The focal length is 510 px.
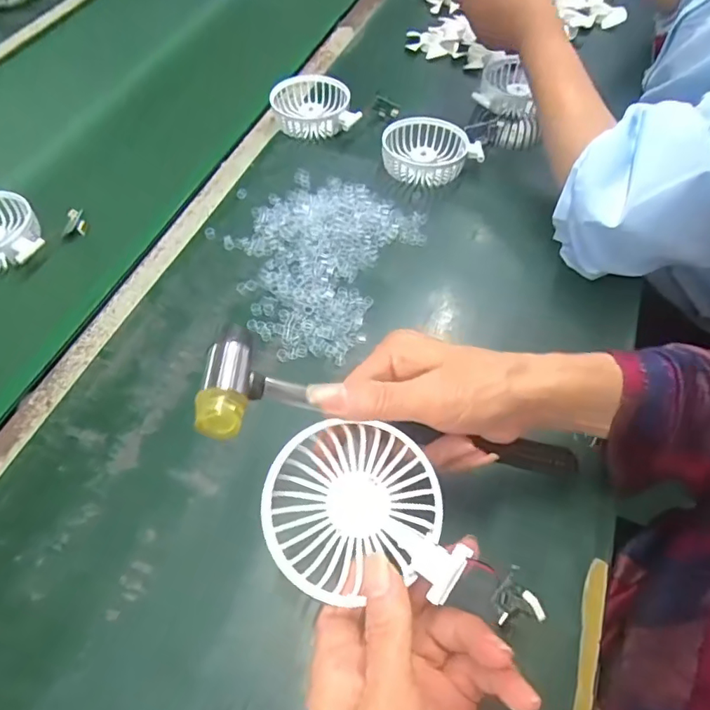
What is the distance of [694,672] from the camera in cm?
24.3

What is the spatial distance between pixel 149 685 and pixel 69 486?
0.14m

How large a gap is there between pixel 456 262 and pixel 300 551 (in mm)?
314

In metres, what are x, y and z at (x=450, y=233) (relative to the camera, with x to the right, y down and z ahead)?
(0.093, -0.119, 0.503)

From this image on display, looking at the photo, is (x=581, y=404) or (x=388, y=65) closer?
(x=581, y=404)

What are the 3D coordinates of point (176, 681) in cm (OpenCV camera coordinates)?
(-10.5, 19.2, 30.3)

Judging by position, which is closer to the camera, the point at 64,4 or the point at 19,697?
the point at 19,697

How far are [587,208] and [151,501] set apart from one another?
0.40 meters

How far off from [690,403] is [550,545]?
131 mm

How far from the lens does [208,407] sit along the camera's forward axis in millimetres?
244

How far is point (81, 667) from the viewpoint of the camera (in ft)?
1.00

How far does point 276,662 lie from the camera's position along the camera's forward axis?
0.31 metres

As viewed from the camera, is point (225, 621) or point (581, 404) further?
point (225, 621)

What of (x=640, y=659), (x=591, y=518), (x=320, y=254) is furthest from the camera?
(x=320, y=254)

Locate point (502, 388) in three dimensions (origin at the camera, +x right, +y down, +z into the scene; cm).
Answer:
(7.6, 1.7, 26.4)

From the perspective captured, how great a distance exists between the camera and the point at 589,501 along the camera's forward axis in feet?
1.15

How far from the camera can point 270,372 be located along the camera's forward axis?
0.42 metres

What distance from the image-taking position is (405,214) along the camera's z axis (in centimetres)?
50.5

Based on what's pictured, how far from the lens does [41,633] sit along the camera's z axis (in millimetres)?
313

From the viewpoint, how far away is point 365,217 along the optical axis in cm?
50.4

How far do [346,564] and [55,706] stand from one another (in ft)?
0.63

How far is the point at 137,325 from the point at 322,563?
0.28m

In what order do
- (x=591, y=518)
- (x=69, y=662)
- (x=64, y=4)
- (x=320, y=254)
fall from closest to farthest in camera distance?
1. (x=69, y=662)
2. (x=591, y=518)
3. (x=320, y=254)
4. (x=64, y=4)
